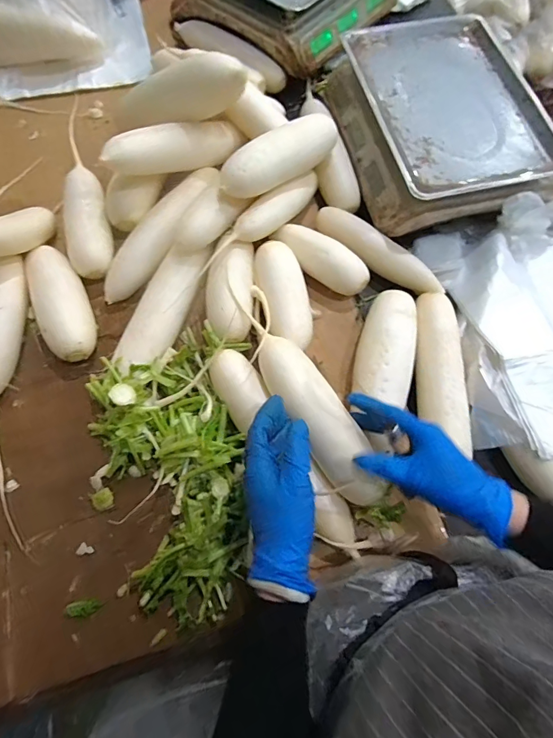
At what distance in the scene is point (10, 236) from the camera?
0.519 m

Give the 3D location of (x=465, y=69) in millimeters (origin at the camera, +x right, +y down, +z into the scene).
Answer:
(293, -464, 613)

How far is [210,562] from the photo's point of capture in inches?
18.39

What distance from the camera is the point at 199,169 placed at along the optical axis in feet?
1.987

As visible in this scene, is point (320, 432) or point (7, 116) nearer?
point (320, 432)

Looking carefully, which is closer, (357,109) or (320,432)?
(320,432)

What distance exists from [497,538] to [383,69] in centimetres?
66.4

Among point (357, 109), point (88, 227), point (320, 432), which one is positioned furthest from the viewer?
point (357, 109)

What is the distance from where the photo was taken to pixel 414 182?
54.7 cm

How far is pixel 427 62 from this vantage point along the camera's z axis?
62.0cm

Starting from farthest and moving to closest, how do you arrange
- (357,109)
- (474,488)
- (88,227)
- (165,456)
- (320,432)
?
(357,109) → (88,227) → (165,456) → (320,432) → (474,488)

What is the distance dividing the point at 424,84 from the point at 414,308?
365 mm

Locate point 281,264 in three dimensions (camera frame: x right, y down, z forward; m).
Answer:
(0.007, -0.142, 0.551)

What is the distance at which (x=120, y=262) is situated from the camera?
0.561m

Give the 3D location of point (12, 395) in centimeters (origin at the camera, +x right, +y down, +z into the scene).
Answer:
(-33.5, 3.3, 53.2)

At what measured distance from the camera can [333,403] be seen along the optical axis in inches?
18.21

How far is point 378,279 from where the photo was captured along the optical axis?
601 mm

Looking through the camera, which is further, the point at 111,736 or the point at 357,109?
the point at 357,109

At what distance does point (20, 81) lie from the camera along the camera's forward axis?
0.701m

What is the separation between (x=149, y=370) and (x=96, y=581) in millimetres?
243

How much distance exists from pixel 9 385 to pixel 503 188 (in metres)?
0.696

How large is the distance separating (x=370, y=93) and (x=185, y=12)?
1.394 feet

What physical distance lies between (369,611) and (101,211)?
58.7 cm
